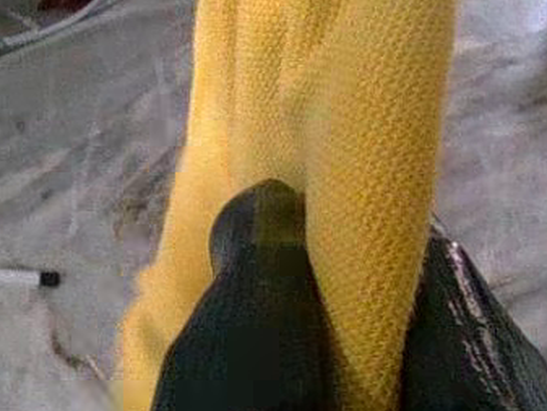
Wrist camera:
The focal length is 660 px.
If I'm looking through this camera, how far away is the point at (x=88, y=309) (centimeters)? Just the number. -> 102.1
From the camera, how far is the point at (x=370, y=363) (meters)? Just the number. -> 0.061
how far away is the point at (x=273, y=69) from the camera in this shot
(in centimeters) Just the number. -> 9.0
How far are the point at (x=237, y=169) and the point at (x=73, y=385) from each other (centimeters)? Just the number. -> 90.5
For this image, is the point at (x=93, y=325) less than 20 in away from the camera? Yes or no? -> No
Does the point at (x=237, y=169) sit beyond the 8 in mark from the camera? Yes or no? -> No
